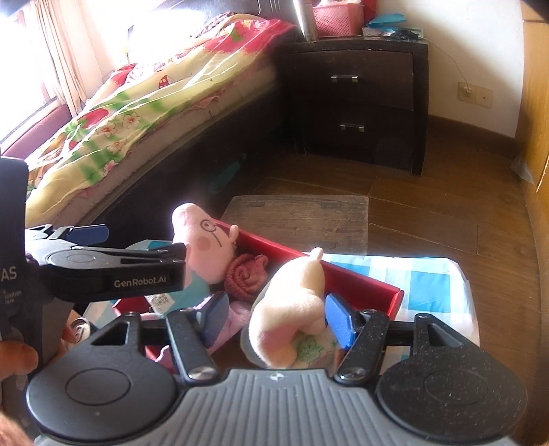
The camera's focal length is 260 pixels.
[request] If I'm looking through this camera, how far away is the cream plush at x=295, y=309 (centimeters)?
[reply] 17.5 centimeters.
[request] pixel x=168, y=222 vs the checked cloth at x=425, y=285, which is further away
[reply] Pixel x=168, y=222.
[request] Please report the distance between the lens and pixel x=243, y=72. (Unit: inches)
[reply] 26.4 inches.
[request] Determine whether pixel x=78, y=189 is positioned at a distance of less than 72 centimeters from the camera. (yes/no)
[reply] Yes.
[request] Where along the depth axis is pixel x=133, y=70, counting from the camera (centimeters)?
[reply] 103.6 centimeters.
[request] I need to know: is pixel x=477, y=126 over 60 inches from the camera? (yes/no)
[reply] No.
